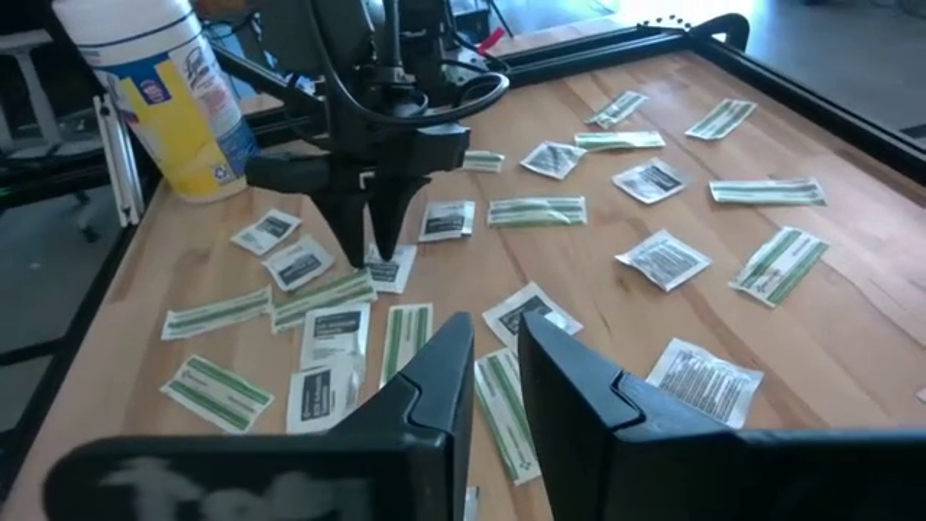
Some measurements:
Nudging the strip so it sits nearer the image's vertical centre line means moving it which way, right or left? left
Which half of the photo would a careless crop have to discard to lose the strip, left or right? right
